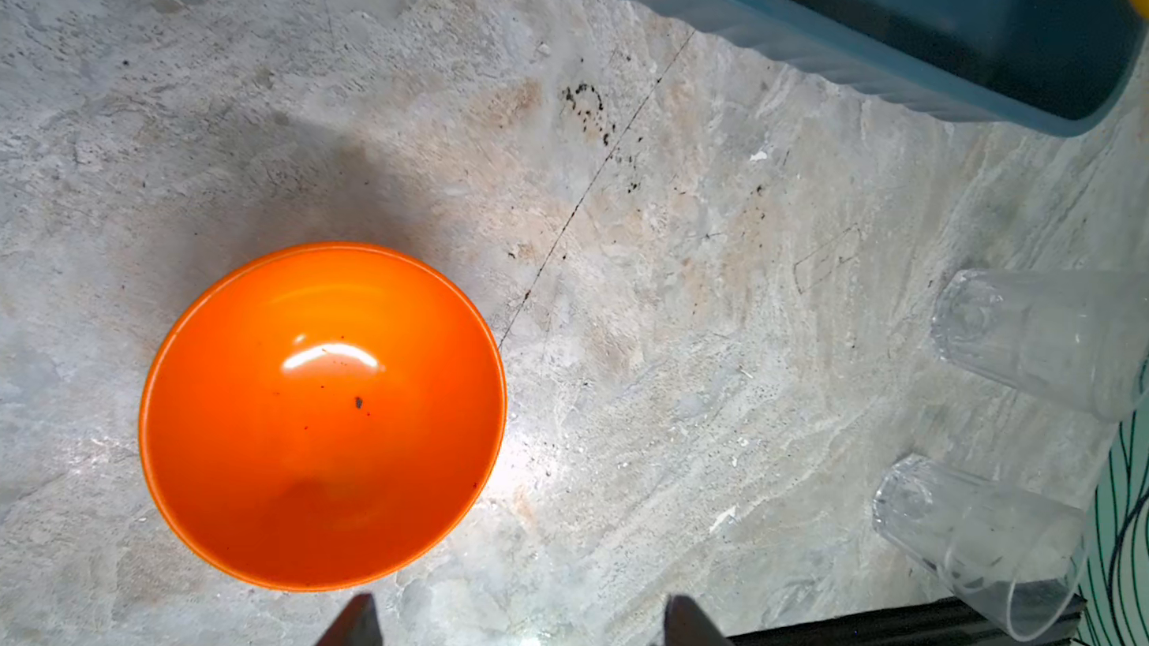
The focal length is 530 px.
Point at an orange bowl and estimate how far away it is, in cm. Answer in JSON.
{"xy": [323, 418], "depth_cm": 22.0}
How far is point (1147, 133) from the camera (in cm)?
42.6
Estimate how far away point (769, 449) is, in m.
0.34
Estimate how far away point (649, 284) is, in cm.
27.5
